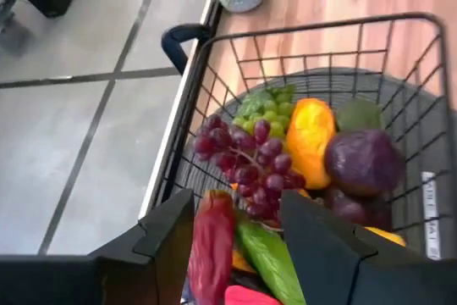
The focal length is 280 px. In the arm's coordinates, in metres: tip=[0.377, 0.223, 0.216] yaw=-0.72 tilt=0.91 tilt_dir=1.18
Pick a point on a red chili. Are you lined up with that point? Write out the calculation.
Red chili: pixel (209, 246)
Where the gripper would land, going straight down: (310, 263)
Error right in the picture ≈ -0.070 m
Error up in the picture ≈ 0.007 m
Picture right, in the arm's axes = (cos(yaw), sin(yaw)) = (cos(-0.72), sin(-0.72)) = (0.752, -0.659)
Picture up, in the arm's axes = (-sin(yaw), cos(yaw)) = (0.659, 0.752)
Move = error right * picture right + error up * picture up = -0.070 * (0.752, -0.659) + 0.007 * (0.659, 0.752) = (-0.048, 0.051) m
Target = tip + move = (0.377, 0.223) + (-0.048, 0.051) = (0.329, 0.274) m
Distance to move = sqrt((-0.048)^2 + 0.051^2) = 0.070 m
Lined up (within 0.02 m)? 0.070 >= 0.02, so no
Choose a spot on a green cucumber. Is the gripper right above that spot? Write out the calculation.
Green cucumber: pixel (271, 263)
Where the gripper would land, going straight down: (310, 263)
Error right in the picture ≈ -0.018 m
Error up in the picture ≈ -0.010 m
Picture right, in the arm's axes = (cos(yaw), sin(yaw)) = (cos(-0.72), sin(-0.72)) = (0.752, -0.659)
Picture up, in the arm's axes = (-sin(yaw), cos(yaw)) = (0.659, 0.752)
Move = error right * picture right + error up * picture up = -0.018 * (0.752, -0.659) + (-0.010) * (0.659, 0.752) = (-0.020, 0.004) m
Target = tip + move = (0.377, 0.223) + (-0.020, 0.004) = (0.357, 0.227) m
Distance to move = sqrt((-0.020)^2 + 0.004^2) = 0.02040 m
Lined up (within 0.02 m)? 0.02040 >= 0.02, so no
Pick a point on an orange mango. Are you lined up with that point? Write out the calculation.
Orange mango: pixel (310, 139)
Where the gripper would land, going straight down: (310, 263)
Error right in the picture ≈ 0.024 m
Error up in the picture ≈ 0.113 m
Picture right, in the arm's axes = (cos(yaw), sin(yaw)) = (cos(-0.72), sin(-0.72)) = (0.752, -0.659)
Picture up, in the arm's axes = (-sin(yaw), cos(yaw)) = (0.659, 0.752)
Move = error right * picture right + error up * picture up = 0.024 * (0.752, -0.659) + 0.113 * (0.659, 0.752) = (0.093, 0.069) m
Target = tip + move = (0.377, 0.223) + (0.093, 0.069) = (0.470, 0.292) m
Distance to move = sqrt(0.093^2 + 0.069^2) = 0.116 m
Lined up (within 0.02 m)? 0.116 >= 0.02, so no
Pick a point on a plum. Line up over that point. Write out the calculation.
Plum: pixel (361, 163)
Where the gripper would land, going straight down: (310, 263)
Error right in the picture ≈ 0.062 m
Error up in the picture ≈ 0.063 m
Picture right, in the arm's axes = (cos(yaw), sin(yaw)) = (cos(-0.72), sin(-0.72)) = (0.752, -0.659)
Picture up, in the arm's axes = (-sin(yaw), cos(yaw)) = (0.659, 0.752)
Move = error right * picture right + error up * picture up = 0.062 * (0.752, -0.659) + 0.063 * (0.659, 0.752) = (0.088, 0.007) m
Target = tip + move = (0.377, 0.223) + (0.088, 0.007) = (0.465, 0.230) m
Distance to move = sqrt(0.088^2 + 0.007^2) = 0.088 m
Already lined up (within 0.02 m)? 0.088 >= 0.02, so no
